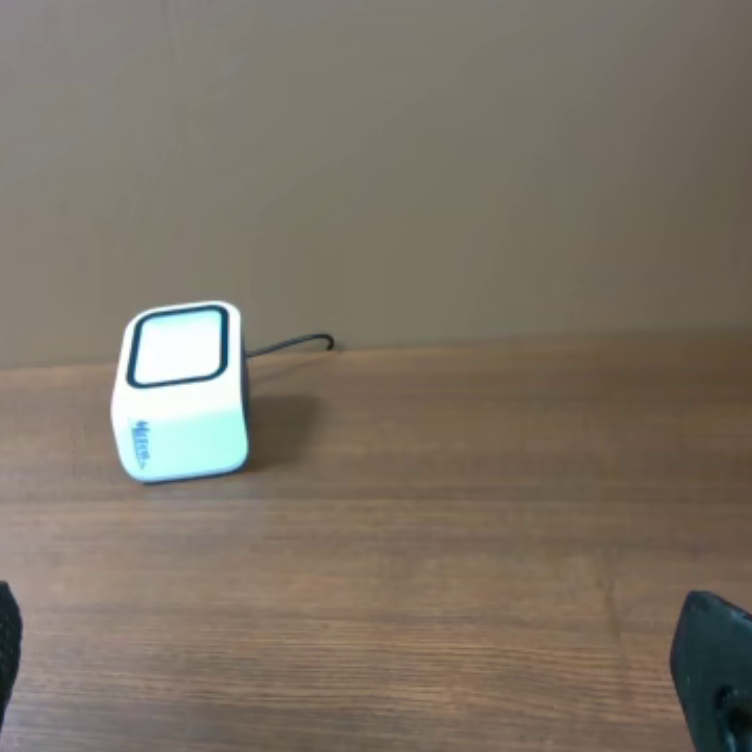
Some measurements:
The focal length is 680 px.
Question: Moving forward 20 centimeters along where it's aimed, does the hand stay short of the white scanner @ (178,393)? Format: JSON
Answer: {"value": true}

Question: I need to center on the white scanner @ (178,393). Shift left or right? Format: JSON
Answer: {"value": "left"}

